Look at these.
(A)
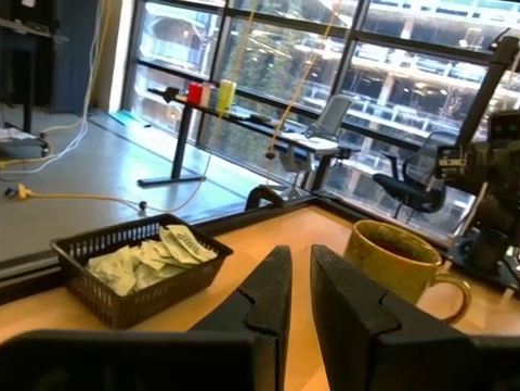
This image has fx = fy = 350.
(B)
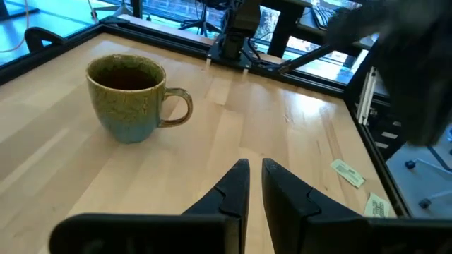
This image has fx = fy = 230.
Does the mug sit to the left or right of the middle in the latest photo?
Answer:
Left
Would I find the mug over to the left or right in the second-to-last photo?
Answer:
Right
